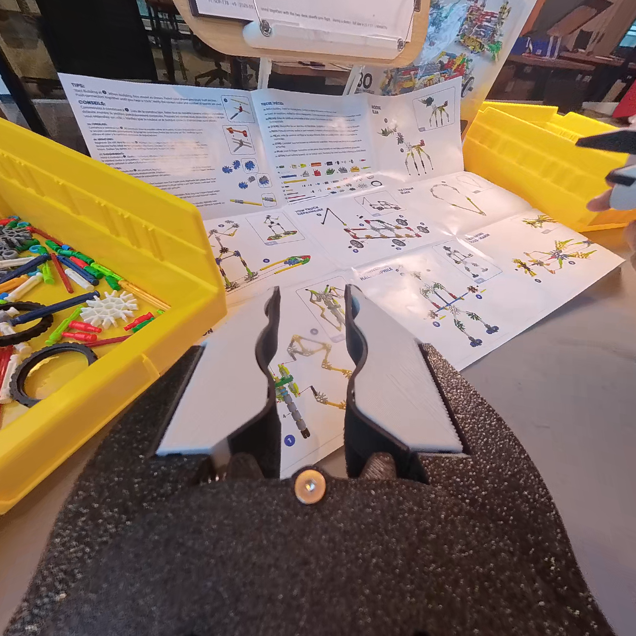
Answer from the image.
The toy set box seen at (454, 44) or the white snowflake connector seen at (109, 308), farther from camera? Answer in a sentence. Answer: The toy set box is farther.
Is the camera more than 40 centimetres away from the yellow bin seen at (113, 220)? Answer: no
Looking at this photo, is point (486, 433) or the large unfolded instruction sheet seen at (378, 241) farther from where the picture was taken? Answer in a sentence. Answer: The large unfolded instruction sheet seen at (378, 241) sits farther back.
How far back from the lens is point (229, 369)? Answer in a sentence. Answer: That's 8.4 centimetres.
Distance between point (486, 433) and the white snowflake connector seen at (109, 308) please
Tell me briefly. Answer: Around 26.1 centimetres.
which of point (630, 551) and point (574, 215) does the camera see from farther away
Answer in a sentence. Answer: Point (574, 215) is more distant.
depth of point (539, 185)
Answer in a sentence. Answer: It's about 41.9 centimetres away.
Please report the distance between the lens and point (296, 407). Answer in a sentence. Answer: It's about 18.6 centimetres away.
